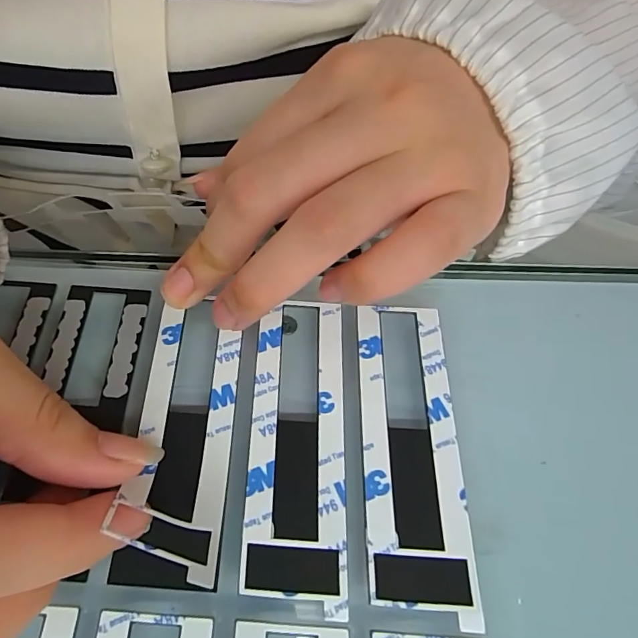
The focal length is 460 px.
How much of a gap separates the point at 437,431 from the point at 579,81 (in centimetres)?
12.2

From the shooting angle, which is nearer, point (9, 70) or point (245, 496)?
point (245, 496)

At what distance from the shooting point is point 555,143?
16.3cm

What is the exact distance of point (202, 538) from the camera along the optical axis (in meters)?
0.112

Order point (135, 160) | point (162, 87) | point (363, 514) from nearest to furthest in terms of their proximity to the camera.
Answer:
point (363, 514)
point (162, 87)
point (135, 160)

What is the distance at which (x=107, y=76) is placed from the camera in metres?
0.170

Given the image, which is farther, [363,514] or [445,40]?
[445,40]

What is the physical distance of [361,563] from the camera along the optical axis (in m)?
0.121

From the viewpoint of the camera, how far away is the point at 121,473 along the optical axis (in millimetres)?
111

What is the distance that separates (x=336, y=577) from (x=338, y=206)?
0.094 m

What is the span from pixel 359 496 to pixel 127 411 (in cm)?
7.2

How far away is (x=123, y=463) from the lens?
0.366ft

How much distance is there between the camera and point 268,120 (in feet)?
0.462

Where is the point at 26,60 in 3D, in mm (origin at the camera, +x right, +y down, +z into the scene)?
(-112, -98, 160)

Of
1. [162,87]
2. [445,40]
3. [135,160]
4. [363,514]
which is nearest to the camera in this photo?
[363,514]

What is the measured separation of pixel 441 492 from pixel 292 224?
84 mm

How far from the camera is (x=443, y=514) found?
130mm

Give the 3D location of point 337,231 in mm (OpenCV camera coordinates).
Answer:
(3, -22, 115)

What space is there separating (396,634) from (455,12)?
181mm

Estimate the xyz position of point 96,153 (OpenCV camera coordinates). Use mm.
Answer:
(-107, -78, 205)

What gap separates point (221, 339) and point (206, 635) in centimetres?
7.9

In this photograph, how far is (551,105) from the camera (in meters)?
0.156

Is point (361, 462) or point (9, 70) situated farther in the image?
point (9, 70)
